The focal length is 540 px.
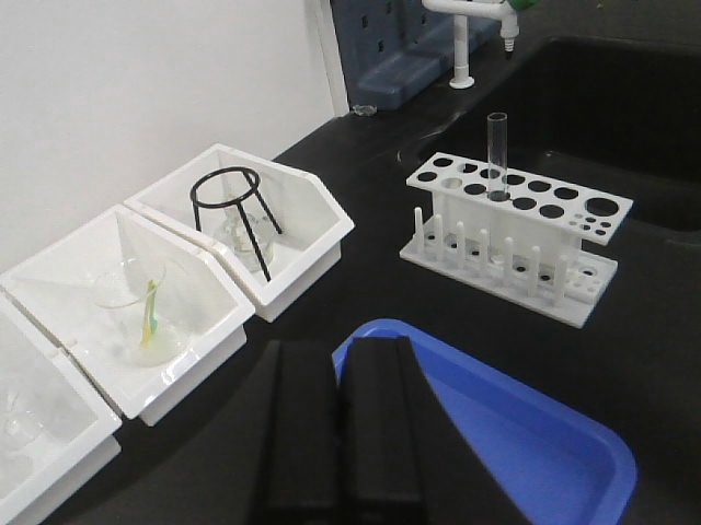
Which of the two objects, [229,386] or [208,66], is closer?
[229,386]

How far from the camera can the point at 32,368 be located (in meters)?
0.512

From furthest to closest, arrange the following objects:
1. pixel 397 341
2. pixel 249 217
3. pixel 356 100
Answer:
pixel 356 100 → pixel 249 217 → pixel 397 341

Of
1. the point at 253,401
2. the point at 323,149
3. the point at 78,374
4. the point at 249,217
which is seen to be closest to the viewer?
the point at 253,401

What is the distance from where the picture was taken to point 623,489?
1.294 ft

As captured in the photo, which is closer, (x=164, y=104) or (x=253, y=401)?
(x=253, y=401)

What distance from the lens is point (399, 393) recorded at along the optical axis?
9.9 cm

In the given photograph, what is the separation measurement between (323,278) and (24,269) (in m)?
0.332

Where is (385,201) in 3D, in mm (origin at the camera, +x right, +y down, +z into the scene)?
(56, -55, 762)

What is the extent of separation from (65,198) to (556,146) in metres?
0.908

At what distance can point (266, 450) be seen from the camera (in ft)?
0.260

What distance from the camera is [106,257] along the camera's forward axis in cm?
65.6

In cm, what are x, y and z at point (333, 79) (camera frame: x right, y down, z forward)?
(-2.1, -28.4, 94.7)

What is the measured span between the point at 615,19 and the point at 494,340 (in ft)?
2.869

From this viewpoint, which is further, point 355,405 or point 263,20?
point 263,20

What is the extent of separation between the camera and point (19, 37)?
57.6 cm

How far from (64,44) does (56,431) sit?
0.419 meters

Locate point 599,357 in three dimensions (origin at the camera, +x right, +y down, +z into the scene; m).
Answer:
(0.240, 0.110, 0.516)

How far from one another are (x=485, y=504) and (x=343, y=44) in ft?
3.009

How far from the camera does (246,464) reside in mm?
74

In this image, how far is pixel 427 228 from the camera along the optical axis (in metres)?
0.659

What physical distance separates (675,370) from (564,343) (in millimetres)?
93

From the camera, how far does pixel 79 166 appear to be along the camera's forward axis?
669mm
